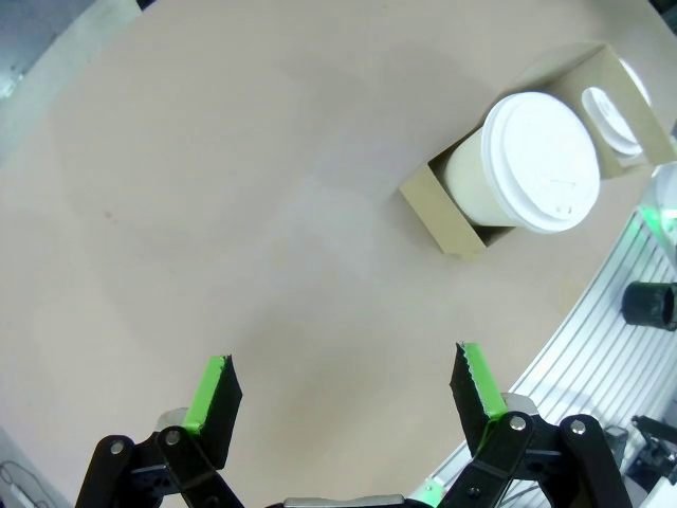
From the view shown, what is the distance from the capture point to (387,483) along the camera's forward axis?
1.191ft

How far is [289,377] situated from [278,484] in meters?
0.123

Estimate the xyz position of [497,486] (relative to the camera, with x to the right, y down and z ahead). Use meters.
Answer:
(0.035, 0.050, 0.069)

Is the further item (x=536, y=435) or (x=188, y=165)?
(x=188, y=165)

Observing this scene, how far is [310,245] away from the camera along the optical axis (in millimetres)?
361

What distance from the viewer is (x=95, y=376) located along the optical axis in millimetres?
338

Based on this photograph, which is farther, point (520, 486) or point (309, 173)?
point (520, 486)

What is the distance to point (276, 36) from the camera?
363 mm

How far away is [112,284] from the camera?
1.124 feet

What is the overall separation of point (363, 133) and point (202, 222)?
7.10 inches

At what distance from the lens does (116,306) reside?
0.343 meters

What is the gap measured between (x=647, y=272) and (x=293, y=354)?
67.1 centimetres

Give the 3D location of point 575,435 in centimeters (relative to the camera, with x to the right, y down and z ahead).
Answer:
(6.3, 4.7, 8.1)

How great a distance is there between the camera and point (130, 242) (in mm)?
345

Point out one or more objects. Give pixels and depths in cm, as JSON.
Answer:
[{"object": "carrier", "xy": [450, 206], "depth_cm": 30.0}, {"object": "cup", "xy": [540, 159], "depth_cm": 20.2}]

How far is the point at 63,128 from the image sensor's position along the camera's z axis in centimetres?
33.9

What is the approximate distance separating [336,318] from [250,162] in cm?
17.2
